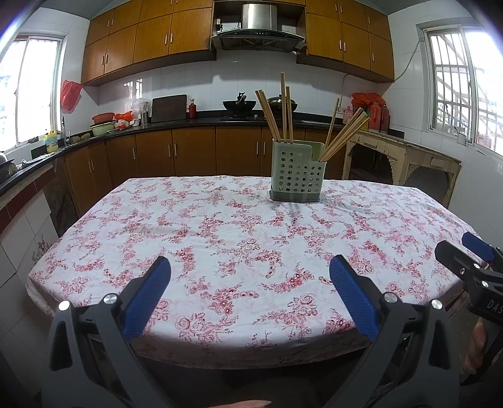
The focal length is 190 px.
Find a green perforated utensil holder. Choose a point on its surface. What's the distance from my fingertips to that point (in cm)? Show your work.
Where the fingertips would meet: at (250, 255), depth: about 13.1 cm
Green perforated utensil holder: at (297, 176), depth: about 44.3 cm
Forward = object depth - fingertip depth = 44.3 - 13.1 = 31.2 cm
Right of the fingertips: about 11.1 cm
Down from the fingertips: about -10.2 cm
Distance = sqrt(forward^2 + right^2 + down^2) = sqrt(31.2^2 + 11.1^2 + (-10.2)^2) = 34.7 cm
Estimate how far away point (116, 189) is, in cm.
51.4
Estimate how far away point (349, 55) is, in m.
1.325
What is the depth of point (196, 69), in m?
1.689
